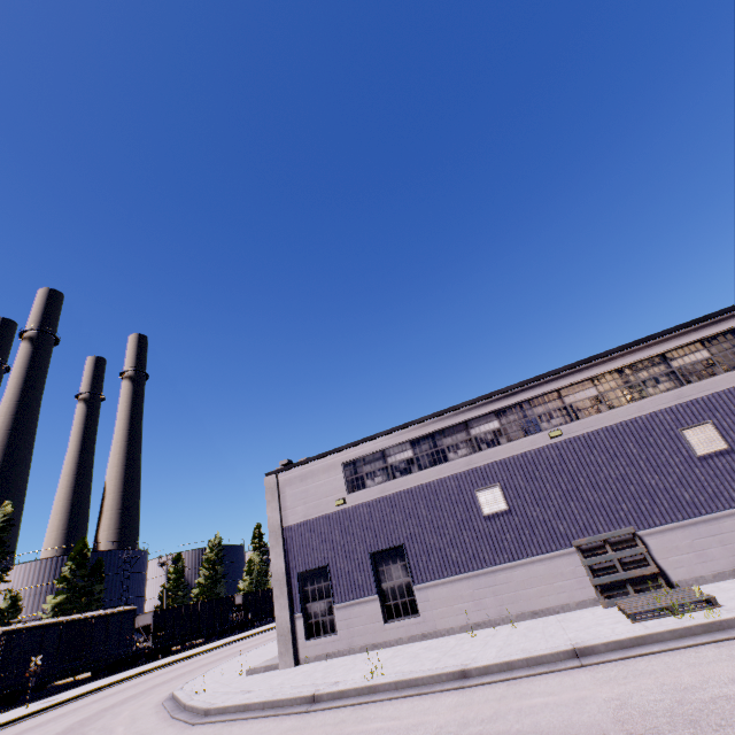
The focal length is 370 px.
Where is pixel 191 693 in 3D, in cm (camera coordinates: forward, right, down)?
(1446, -694, 1281)

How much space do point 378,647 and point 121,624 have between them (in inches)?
1326

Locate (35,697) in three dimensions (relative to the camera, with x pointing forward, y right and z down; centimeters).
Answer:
(2733, -2472, 2455)

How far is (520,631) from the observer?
11.2 m

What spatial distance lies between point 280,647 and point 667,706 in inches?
547

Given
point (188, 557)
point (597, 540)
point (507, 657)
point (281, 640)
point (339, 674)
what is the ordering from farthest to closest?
point (188, 557) > point (281, 640) > point (597, 540) > point (339, 674) > point (507, 657)

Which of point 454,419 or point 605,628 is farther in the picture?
point 454,419

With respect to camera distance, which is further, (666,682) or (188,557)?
(188,557)

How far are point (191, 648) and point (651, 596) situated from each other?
1786 inches

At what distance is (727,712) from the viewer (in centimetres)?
502

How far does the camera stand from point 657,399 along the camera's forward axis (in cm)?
1338

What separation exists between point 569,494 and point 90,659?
40626mm

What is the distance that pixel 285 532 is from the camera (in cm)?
1703

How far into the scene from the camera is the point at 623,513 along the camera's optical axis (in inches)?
492

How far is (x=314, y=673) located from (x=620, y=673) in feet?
31.7

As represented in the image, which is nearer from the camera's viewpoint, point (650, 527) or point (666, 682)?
point (666, 682)

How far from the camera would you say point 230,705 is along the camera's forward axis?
1102 cm

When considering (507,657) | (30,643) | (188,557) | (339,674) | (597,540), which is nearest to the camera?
(507,657)

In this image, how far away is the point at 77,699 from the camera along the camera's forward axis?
23391mm

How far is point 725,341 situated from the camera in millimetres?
13383

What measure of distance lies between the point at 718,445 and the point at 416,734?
1276cm

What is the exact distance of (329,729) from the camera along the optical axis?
26.2 feet

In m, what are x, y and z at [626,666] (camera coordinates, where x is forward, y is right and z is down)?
(7.36, 5.19, 5.99)
